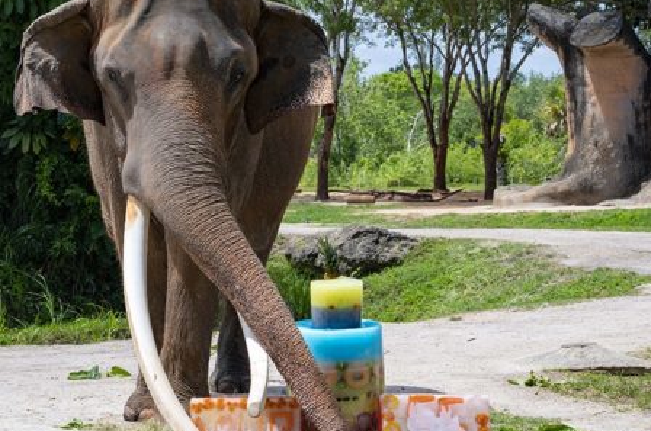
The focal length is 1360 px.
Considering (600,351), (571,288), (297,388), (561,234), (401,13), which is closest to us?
(297,388)

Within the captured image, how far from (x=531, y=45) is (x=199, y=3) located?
99.4 feet

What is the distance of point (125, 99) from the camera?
5.09m

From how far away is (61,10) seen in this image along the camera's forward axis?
18.3ft

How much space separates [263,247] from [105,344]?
3.19 metres

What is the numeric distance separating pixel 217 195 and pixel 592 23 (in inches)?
776

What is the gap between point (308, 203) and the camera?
102 ft

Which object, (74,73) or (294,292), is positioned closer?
(74,73)

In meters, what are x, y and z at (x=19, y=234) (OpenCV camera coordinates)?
(-2.57, 0.16, 11.43)

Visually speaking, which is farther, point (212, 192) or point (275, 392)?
point (275, 392)

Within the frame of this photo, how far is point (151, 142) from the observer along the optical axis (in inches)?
191

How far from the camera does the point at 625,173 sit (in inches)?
953

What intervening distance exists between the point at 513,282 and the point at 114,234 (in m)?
7.99

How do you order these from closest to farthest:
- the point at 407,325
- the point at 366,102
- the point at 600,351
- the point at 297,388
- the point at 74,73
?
the point at 297,388
the point at 74,73
the point at 600,351
the point at 407,325
the point at 366,102

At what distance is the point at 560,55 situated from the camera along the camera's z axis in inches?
985

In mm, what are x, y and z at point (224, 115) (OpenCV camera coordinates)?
(-380, -377, 5107)

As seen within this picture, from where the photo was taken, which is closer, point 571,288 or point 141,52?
point 141,52

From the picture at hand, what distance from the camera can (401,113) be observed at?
5657 cm

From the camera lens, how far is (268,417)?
4.86m

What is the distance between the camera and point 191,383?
17.5 feet

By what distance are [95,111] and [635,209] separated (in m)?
15.9

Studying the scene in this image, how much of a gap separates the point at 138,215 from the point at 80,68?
0.98 m

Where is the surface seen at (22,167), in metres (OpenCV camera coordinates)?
(-2.58, -0.41, 11.60)
